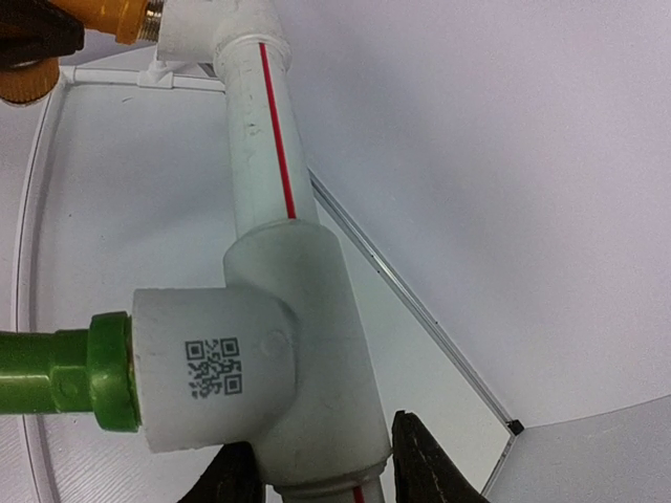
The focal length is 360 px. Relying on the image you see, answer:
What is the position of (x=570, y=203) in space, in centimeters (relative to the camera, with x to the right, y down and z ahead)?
(31.2, -6.2, 39.0)

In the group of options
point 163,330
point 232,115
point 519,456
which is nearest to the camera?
point 163,330

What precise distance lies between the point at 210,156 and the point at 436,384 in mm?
537

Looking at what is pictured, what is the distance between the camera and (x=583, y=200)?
37.6 cm

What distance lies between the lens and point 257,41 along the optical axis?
0.376ft

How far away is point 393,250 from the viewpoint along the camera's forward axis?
2.092 ft

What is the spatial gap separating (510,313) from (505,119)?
305mm

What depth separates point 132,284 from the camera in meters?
0.424

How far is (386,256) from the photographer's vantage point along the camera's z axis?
2.129 ft

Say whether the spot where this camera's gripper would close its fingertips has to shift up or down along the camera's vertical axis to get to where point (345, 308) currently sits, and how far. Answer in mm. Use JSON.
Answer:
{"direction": "up", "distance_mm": 38}

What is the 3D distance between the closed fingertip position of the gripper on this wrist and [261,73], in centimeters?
11.3

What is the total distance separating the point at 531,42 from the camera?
1.076 feet

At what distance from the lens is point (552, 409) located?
0.539 metres

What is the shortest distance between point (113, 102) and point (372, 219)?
1.699 feet

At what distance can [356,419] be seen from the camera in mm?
70

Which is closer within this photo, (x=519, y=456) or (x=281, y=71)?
(x=281, y=71)

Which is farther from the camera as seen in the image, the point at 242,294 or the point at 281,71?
the point at 281,71

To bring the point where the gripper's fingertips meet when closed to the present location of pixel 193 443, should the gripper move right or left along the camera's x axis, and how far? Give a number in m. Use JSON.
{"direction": "left", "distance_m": 0.029}

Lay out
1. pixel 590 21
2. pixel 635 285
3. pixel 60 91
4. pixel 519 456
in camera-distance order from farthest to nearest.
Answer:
pixel 519 456
pixel 60 91
pixel 635 285
pixel 590 21

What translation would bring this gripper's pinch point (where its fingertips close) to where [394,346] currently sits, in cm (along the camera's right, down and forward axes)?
(10.5, 10.0, 46.6)

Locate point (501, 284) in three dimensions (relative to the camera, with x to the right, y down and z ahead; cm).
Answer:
(27.1, 5.0, 51.8)

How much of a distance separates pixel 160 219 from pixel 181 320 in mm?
470

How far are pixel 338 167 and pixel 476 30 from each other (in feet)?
1.110

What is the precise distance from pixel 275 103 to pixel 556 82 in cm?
39.7

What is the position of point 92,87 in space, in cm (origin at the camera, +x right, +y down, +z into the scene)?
(-43.3, -30.4, 52.1)

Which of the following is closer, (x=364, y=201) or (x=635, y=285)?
(x=635, y=285)

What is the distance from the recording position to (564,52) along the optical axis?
308 mm
